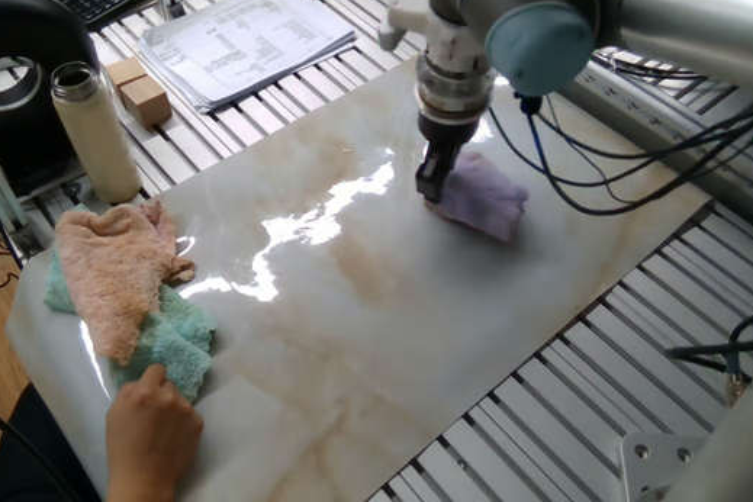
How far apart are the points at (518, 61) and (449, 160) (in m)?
0.302
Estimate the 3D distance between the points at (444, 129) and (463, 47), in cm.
12.3
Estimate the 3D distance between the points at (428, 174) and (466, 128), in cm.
7.5
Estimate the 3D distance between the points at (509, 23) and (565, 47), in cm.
4.8
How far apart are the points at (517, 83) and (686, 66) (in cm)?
12.7
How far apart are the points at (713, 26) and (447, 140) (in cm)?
35.6
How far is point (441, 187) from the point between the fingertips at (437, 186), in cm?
1.3
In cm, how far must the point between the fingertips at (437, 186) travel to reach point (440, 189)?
1.9
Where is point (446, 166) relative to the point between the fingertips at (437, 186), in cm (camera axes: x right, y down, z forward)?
0.4, -2.0, -6.6
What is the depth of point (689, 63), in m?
0.495
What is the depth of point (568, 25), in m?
0.528
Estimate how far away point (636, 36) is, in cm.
53.2
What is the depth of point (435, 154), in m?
0.807
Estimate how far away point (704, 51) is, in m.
0.471
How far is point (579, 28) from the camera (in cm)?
53.3
